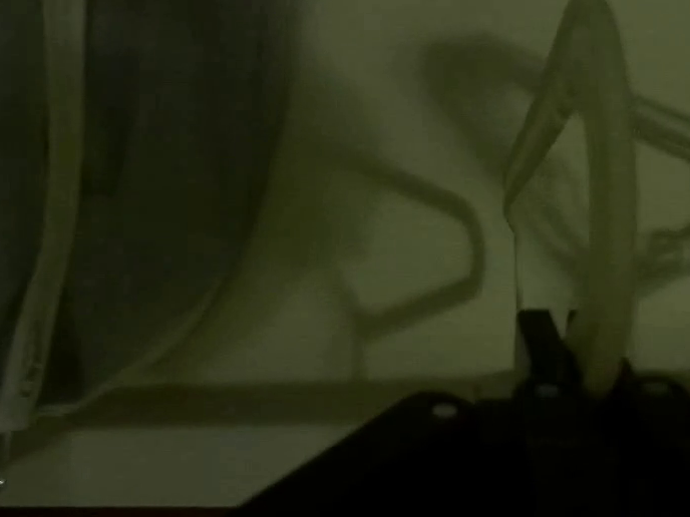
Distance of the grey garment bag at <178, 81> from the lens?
0.47 m.
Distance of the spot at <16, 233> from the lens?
0.37 m.
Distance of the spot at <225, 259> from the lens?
0.57 m.
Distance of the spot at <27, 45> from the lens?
0.37 m.
